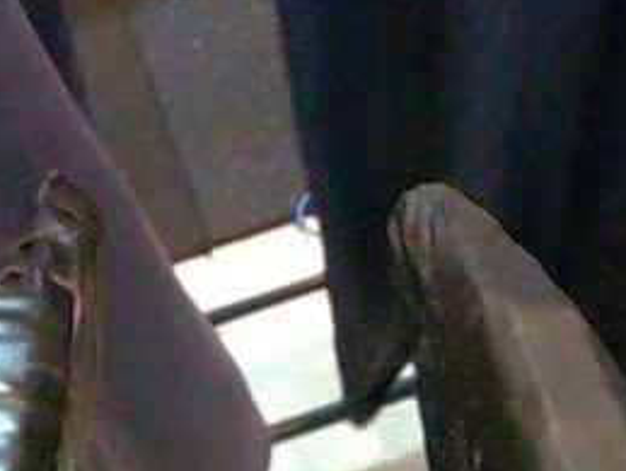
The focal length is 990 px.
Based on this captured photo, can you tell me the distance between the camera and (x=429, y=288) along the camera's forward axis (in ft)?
0.307

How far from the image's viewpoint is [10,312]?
0.080m

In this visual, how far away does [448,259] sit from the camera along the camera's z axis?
9.2 cm

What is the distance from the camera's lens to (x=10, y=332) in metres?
0.078

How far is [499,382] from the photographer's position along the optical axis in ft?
0.260

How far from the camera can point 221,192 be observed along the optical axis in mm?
908

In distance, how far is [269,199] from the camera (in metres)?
0.908
